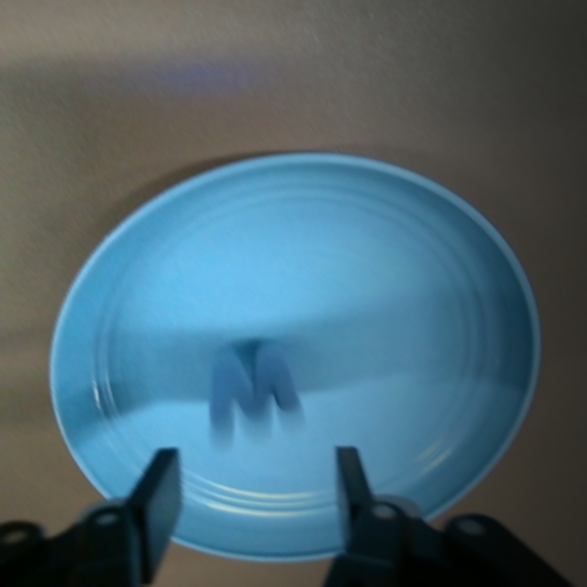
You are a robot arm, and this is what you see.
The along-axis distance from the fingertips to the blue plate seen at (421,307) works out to 4cm.
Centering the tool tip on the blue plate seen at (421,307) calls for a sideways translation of 7cm to the right.
